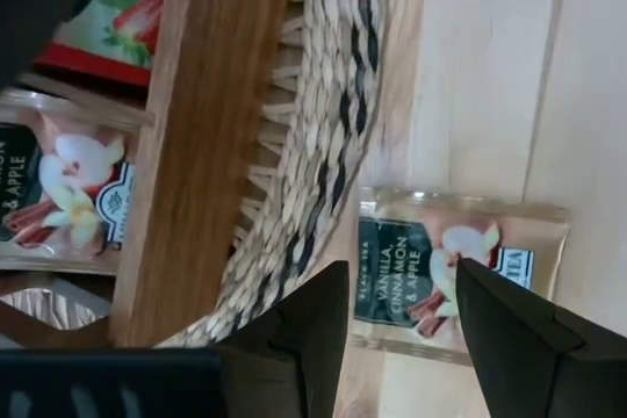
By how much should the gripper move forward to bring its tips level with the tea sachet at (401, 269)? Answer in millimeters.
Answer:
Close to 34 mm.
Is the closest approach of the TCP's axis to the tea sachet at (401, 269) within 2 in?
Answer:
yes
